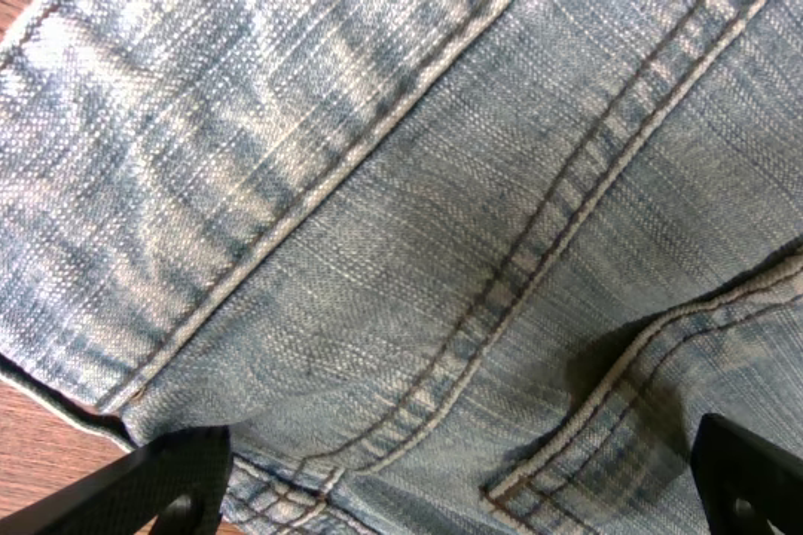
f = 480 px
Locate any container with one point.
No container in this image
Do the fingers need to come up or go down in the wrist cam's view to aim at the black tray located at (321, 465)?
No black tray visible
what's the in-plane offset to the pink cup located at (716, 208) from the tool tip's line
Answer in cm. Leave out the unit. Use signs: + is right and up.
Not in the image
